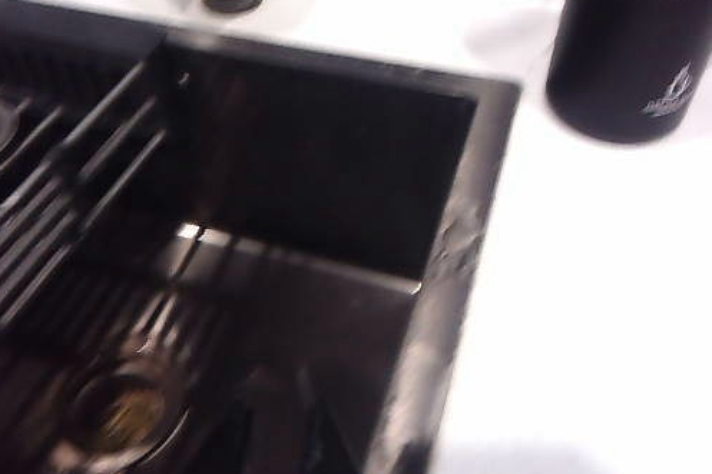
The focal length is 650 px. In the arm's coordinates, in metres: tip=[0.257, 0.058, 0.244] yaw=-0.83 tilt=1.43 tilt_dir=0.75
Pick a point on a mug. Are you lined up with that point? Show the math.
Mug: pixel (645, 30)
Where the gripper would land, going straight down: below the image
Error right in the image ≈ 0.152 m
Error up in the image ≈ 0.250 m
Image right, in the arm's axes = (cos(yaw), sin(yaw)) = (cos(-0.83), sin(-0.83)) = (0.675, -0.738)
Image up, in the arm's axes = (-sin(yaw), cos(yaw)) = (0.738, 0.675)
Move = error right * image right + error up * image up = 0.152 * (0.675, -0.738) + 0.250 * (0.738, 0.675) = (0.287, 0.057) m
Target = tip + move = (0.257, 0.058) + (0.287, 0.057) = (0.544, 0.115) m
Distance to move = sqrt(0.287^2 + 0.057^2) = 0.293 m
Lined up (within 0.02 m)? 0.293 >= 0.02, so no
